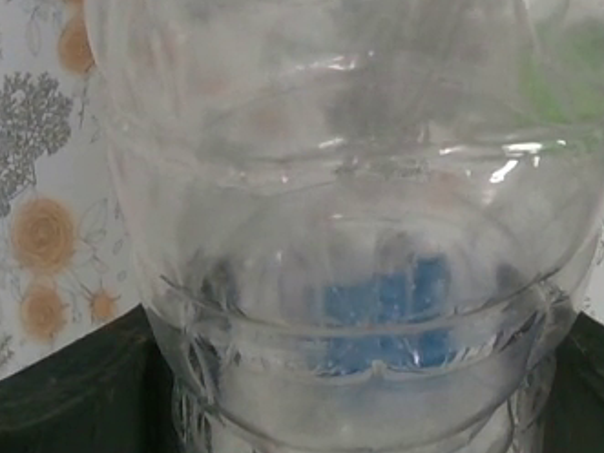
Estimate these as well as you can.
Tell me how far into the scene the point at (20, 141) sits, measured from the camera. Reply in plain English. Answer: The distance from the camera to the point at (20, 141) comes out to 40.9 centimetres.
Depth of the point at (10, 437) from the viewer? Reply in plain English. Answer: From the look of it, the point at (10, 437) is 6.5 centimetres from the camera.
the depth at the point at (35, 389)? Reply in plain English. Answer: From the lens, the point at (35, 389) is about 8.8 centimetres away.
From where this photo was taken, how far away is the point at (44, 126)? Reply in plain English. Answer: The distance from the camera to the point at (44, 126) is 40.4 centimetres.
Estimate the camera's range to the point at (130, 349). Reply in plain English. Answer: In camera coordinates, the point at (130, 349) has a depth of 10.0 centimetres.
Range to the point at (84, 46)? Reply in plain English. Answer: Relative to the camera, the point at (84, 46) sits at a depth of 39.6 centimetres.
